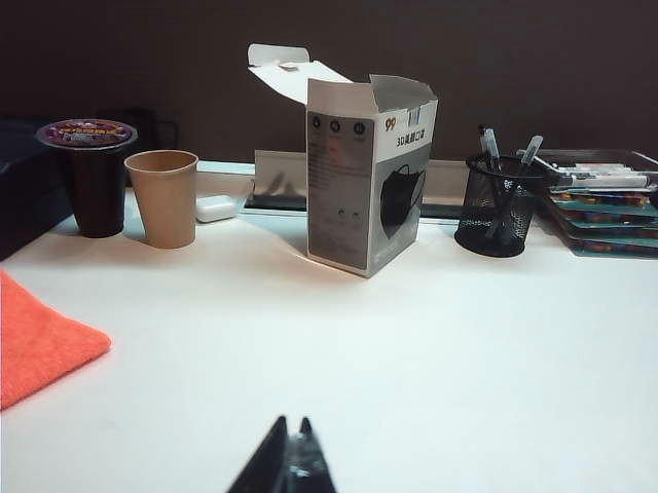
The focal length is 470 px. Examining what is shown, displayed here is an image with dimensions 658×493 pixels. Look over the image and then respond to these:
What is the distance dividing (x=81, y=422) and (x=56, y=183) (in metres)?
0.350

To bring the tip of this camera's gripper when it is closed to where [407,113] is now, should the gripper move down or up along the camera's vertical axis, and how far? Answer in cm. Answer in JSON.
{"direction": "up", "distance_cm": 16.8}

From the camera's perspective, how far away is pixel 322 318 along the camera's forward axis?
1.385ft

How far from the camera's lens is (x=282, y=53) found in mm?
513

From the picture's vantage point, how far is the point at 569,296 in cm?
47.8

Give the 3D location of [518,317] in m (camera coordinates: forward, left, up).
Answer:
(0.439, -0.170, -0.066)

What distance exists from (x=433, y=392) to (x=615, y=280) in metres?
0.293

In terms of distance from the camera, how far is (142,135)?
682 millimetres

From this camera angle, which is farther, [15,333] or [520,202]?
[520,202]

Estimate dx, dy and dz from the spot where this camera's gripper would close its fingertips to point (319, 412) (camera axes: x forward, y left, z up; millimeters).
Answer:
(231, 4, -77)

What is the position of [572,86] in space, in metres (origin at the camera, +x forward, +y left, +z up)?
(0.676, -0.337, 0.232)

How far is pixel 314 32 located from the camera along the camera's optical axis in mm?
649

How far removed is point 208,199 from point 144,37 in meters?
0.261

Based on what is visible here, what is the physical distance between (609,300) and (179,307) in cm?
42.3

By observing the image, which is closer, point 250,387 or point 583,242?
point 250,387

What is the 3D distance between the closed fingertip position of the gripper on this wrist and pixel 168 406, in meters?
0.263

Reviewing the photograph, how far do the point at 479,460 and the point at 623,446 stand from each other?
102mm

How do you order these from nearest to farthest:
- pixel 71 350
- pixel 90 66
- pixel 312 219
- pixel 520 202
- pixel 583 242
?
pixel 71 350, pixel 312 219, pixel 520 202, pixel 583 242, pixel 90 66

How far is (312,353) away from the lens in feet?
1.245

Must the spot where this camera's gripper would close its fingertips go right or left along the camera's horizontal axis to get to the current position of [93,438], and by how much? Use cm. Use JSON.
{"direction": "left", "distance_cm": 14.6}

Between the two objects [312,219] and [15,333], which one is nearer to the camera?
[15,333]

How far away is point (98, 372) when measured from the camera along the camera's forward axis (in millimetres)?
349

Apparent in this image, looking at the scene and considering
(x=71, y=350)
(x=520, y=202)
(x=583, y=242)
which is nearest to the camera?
(x=71, y=350)

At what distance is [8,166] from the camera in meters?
0.479

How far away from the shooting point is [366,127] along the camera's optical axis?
0.421m

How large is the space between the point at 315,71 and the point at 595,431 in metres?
0.439

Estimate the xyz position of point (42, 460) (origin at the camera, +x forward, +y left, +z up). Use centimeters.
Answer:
(28.1, 17.8, -12.9)
